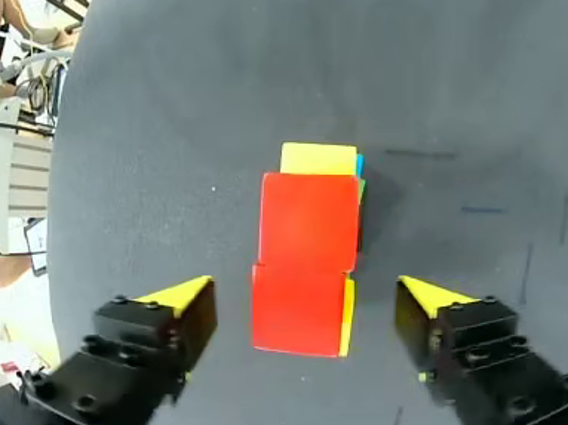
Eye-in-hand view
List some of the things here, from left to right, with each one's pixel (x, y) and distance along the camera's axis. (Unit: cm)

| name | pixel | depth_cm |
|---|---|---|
| red block | [295, 310] | 9.2 |
| yellow block | [297, 157] | 12.7 |
| red block | [306, 221] | 9.5 |
| yellow block | [429, 296] | 8.8 |

